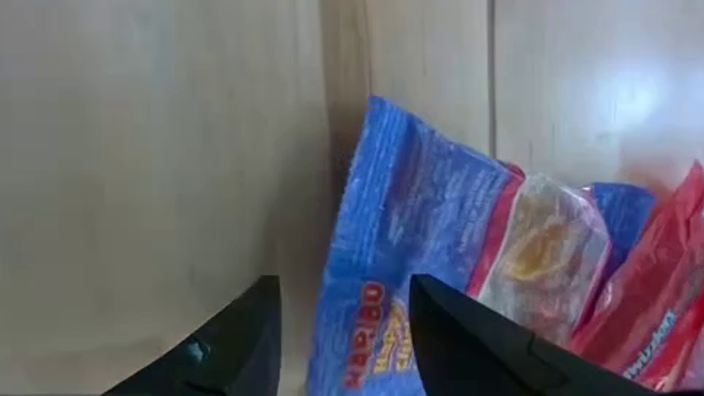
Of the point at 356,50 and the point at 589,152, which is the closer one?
the point at 356,50

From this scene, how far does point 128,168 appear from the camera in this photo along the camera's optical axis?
0.100 meters

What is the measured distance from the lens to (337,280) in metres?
0.107

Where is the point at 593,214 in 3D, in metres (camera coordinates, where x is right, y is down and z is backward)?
(0.065, 0.005, -0.133)

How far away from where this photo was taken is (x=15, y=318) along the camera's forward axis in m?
0.095

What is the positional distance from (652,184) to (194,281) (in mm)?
138

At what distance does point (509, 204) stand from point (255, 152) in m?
0.064

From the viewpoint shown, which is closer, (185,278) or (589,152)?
(185,278)

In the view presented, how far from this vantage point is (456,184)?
11.5cm

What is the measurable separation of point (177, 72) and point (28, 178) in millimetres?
38

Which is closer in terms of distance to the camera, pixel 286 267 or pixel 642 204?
pixel 286 267

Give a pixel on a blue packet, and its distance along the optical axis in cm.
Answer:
[410,236], 11.3 cm

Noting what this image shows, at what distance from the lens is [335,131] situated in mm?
116

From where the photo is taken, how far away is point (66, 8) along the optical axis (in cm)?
9.3

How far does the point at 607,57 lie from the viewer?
0.464ft

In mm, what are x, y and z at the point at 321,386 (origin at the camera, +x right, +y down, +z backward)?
(-7, 44, -109)

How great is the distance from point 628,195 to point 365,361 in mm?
91

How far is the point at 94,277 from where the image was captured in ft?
0.328
